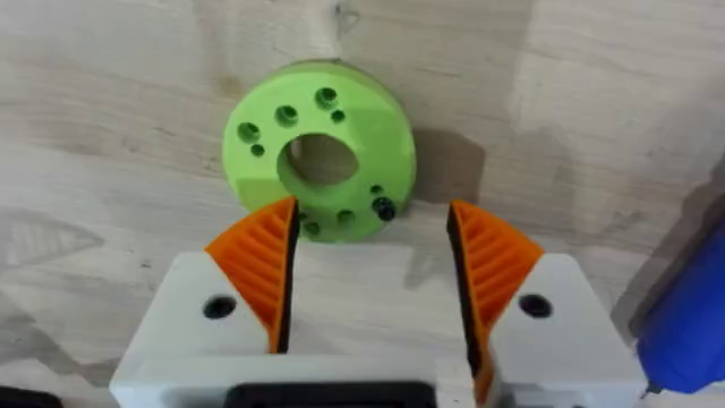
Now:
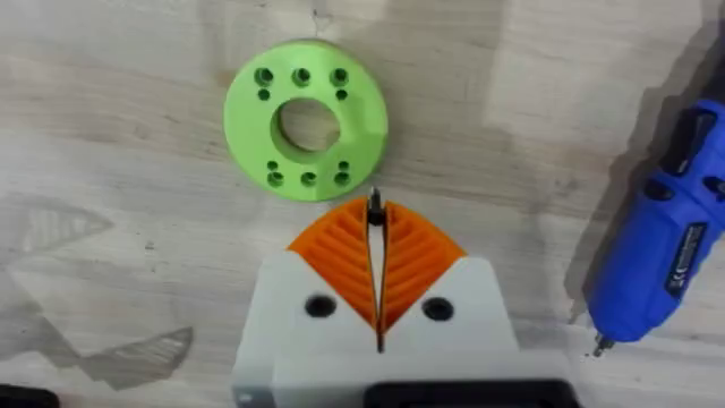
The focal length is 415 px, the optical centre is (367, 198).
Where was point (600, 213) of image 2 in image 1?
[664, 249]
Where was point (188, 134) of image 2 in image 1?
[185, 148]
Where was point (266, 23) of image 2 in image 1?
[277, 21]
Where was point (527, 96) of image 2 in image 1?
[594, 117]
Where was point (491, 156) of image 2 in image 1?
[541, 183]
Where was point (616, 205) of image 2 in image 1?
[684, 241]
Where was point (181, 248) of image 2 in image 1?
hidden
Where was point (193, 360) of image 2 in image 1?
hidden
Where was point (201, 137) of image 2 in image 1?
[199, 152]
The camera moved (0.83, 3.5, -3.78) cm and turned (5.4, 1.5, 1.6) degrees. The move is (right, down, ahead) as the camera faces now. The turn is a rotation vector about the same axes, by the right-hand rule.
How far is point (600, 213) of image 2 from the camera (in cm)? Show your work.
In image 1: (664, 249)
Lens distortion: small
Without the rotation = (664, 249) rotated by (-5.4, -1.5, -1.6) degrees = (654, 280)
Disparity in y = 280 - 213 = 67 px
Pixels from centre = 280 - 198 = 82 px
Depth = (focal length * move down - pixels from centre * move ahead) / disparity = (415 * 3.5 - 82 * (-3.78)) / 67 = (1452.5 - (-309.96)) / 67 = 1762.46 / 67 = 26.3 cm
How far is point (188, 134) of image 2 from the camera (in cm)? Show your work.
In image 1: (185, 148)
Lens distortion: small
Without the rotation = (185, 148) rotated by (-5.4, -1.5, -1.6) degrees = (172, 192)
Disparity in y = 192 - 134 = 58 px
Pixels from centre = 192 - 198 = -6 px
Depth = (focal length * move down - pixels from centre * move ahead) / disparity = (415 * 3.5 - (-6) * (-3.78)) / 58 = (1452.5 - 22.68) / 58 = 1429.82 / 58 = 24.7 cm
